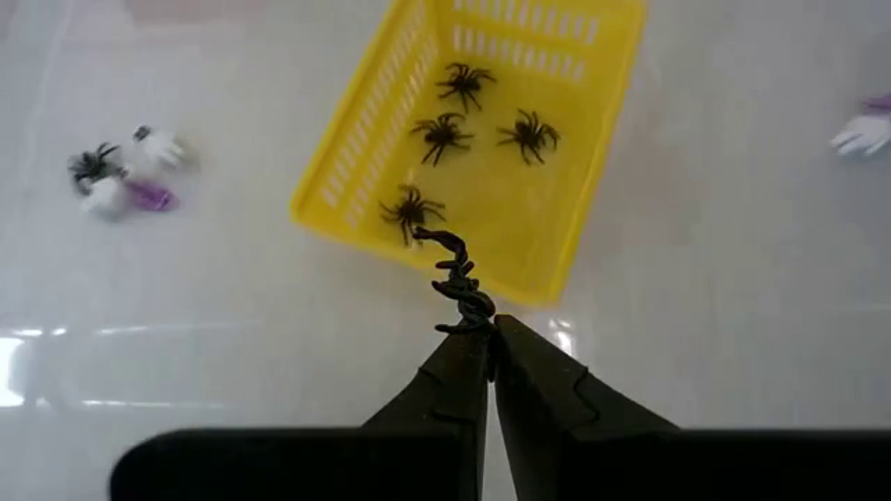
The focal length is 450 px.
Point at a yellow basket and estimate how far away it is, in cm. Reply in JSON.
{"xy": [481, 138], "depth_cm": 24.4}
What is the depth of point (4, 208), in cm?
25.4
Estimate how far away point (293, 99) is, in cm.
26.4
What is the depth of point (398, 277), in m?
0.228
